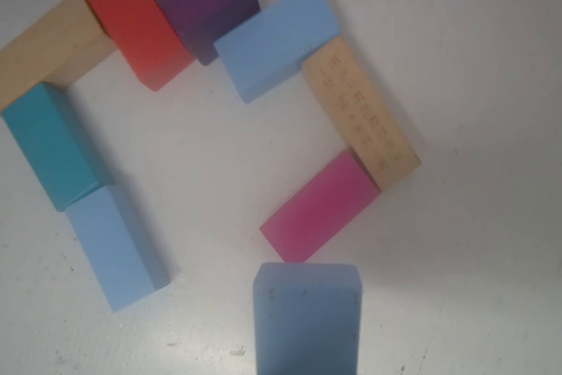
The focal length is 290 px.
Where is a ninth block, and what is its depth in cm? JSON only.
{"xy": [305, 334], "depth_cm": 7.3}
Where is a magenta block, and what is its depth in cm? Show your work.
Pixel: (320, 207)
Opposite edges: (275, 250), (364, 170)
Size in the image = √((364 - 275)² + (250 - 170)²) = 120 px
Actual size ≈ 5.7 cm
Distance = focal length × actual size / size in the image = 290 × 5.7 / 120 = 13.8 cm
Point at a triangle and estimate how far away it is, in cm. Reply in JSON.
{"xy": [200, 6], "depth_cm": 13.3}
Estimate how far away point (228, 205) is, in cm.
16.4
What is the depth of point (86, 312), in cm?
17.1
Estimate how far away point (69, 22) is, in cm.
14.9
